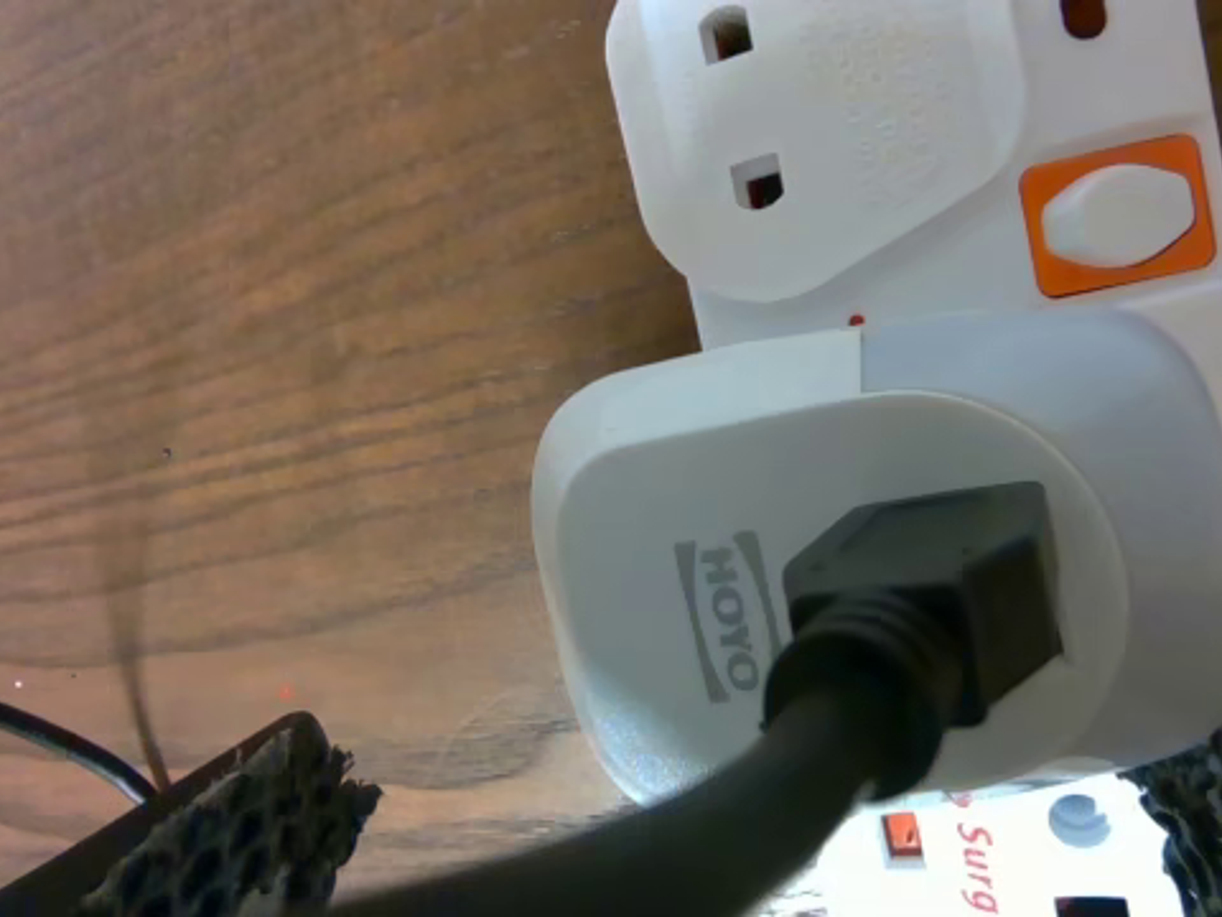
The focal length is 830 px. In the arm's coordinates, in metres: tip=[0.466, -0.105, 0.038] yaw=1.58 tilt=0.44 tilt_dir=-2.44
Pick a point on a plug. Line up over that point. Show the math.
Plug: at (823, 115)
Spot straight below the gripper: (708, 758)
Offset right in the image ≈ 0.010 m
Offset up in the image ≈ 0.074 m
Image right, in the arm's axes = (cos(yaw), sin(yaw)) = (cos(1.58), sin(1.58)) = (-0.009, 1.000)
Image up, in the arm's axes = (-sin(yaw), cos(yaw)) = (-1.000, -0.009)
Move = offset right × image right + offset up × image up = 0.010 × (-0.009, 1.000) + 0.074 × (-1.000, -0.009) = (-0.074, 0.009) m
New position = tip + move = (0.466, -0.105) + (-0.074, 0.009) = (0.392, -0.096) m
Length of the move = √((-0.074)² + 0.009²) = 0.075 m
Lined up to begin with (within 0.02 m)? 0.075 ≥ 0.02, so no
